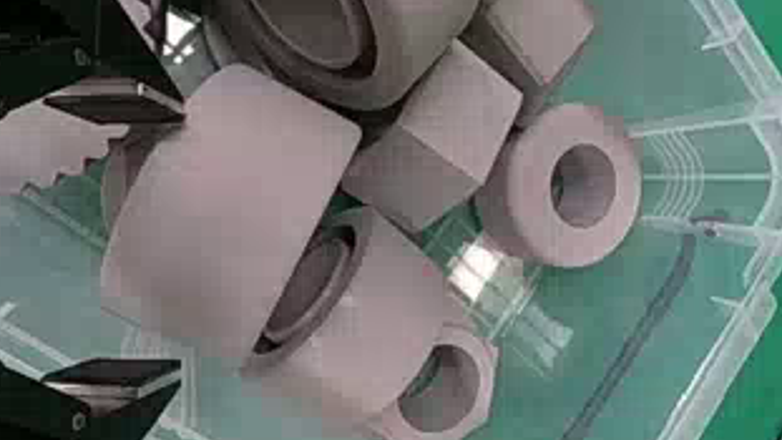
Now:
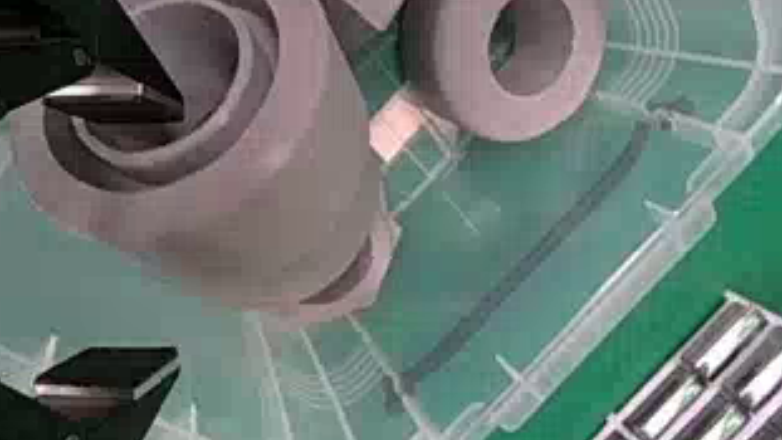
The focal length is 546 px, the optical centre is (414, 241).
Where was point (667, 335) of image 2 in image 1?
[758, 438]
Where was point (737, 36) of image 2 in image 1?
[751, 156]
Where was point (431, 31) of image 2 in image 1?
[502, 189]
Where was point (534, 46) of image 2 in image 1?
[584, 189]
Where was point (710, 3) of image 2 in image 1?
[722, 136]
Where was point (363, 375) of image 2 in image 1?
out of view
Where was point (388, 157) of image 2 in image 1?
[474, 296]
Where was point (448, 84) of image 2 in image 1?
[521, 224]
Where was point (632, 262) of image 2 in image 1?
[714, 351]
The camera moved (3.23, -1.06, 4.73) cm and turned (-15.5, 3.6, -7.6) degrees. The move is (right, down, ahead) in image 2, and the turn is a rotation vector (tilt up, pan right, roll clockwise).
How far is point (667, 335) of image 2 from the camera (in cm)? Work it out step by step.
Same point in image 1: (758, 438)
Lens distortion: small
Corrected for the turn = (758, 438) rotated by (15.5, -3.6, 7.6) degrees = (675, 316)
Shift in y = 316 - 335 = -19 px
Pixels from centre = 316 - 241 = 75 px
Depth = (focal length * move down - pixels from centre * move ahead) / shift = (546 * (-1.06) - 75 * 4.73) / (-19) = (-578.76 - 354.75) / (-19) = -933.51 / (-19) = 49.1 cm
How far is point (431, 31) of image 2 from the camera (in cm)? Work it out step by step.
Same point in image 1: (502, 189)
Lens distortion: small
Corrected for the turn = (502, 189) rotated by (15.5, -3.6, 7.6) degrees = (488, 45)
Shift in x = 488 - 431 = 57 px
Pixels from centre = 488 - 414 = 74 px
Depth = (focal length * move right - pixels from centre * move ahead) / shift = (546 * 3.23 - 74 * 4.73) / 57 = (1763.58 - 350.02) / 57 = 1413.56 / 57 = 24.8 cm
